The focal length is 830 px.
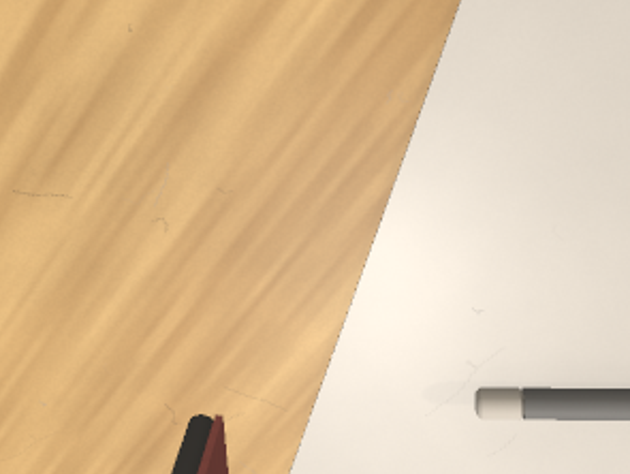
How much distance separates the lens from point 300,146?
0.183 metres

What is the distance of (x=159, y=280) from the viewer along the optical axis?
205mm

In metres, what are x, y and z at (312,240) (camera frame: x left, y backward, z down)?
(0.000, -0.195, 0.000)

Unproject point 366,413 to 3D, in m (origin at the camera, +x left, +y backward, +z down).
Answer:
(-0.013, -0.218, 0.044)

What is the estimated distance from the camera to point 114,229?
0.198 m

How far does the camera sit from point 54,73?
0.180 m

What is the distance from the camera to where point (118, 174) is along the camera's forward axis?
0.191 metres

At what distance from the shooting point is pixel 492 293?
19.6cm

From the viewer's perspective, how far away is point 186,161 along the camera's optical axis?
0.187 meters

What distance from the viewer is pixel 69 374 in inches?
8.75

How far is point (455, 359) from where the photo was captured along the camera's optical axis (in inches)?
8.15
